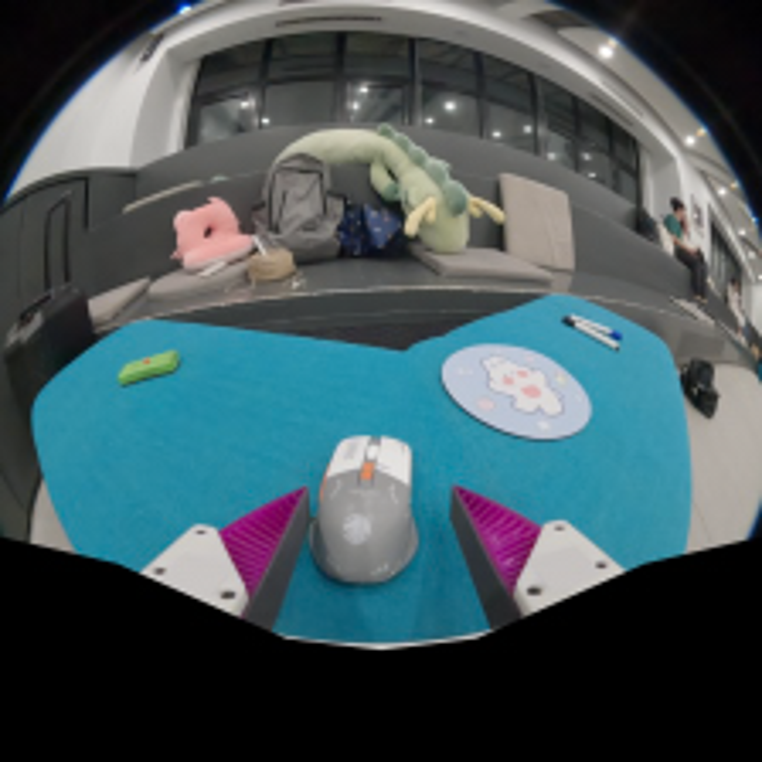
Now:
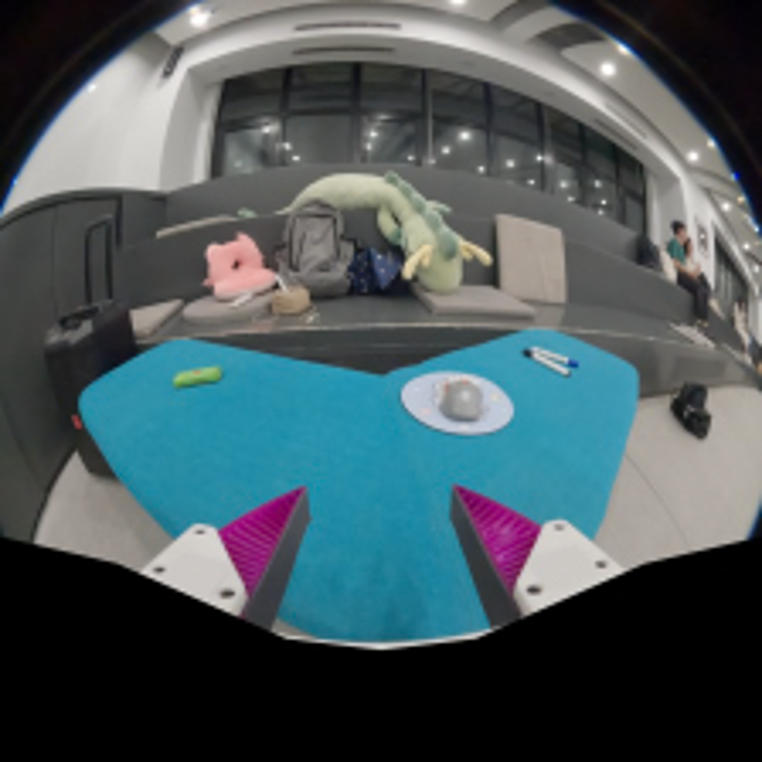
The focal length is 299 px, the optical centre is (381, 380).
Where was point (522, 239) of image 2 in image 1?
[528, 201]
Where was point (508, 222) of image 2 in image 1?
[513, 182]
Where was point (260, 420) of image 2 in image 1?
[229, 432]
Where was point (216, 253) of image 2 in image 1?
[185, 220]
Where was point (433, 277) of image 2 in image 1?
[438, 235]
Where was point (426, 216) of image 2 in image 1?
[428, 168]
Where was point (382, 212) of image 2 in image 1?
[376, 166]
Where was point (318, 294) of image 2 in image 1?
[302, 257]
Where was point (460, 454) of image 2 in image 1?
[551, 472]
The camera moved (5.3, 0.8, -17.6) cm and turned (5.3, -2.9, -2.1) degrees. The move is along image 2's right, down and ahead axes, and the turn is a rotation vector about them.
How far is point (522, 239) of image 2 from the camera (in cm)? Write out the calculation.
Same point in image 1: (528, 201)
Lens distortion: too large to triangulate
Estimated depth ≈ 134.4 cm
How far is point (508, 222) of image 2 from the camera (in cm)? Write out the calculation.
Same point in image 1: (513, 182)
Lens distortion: too large to triangulate
Estimated depth ≈ 131.4 cm
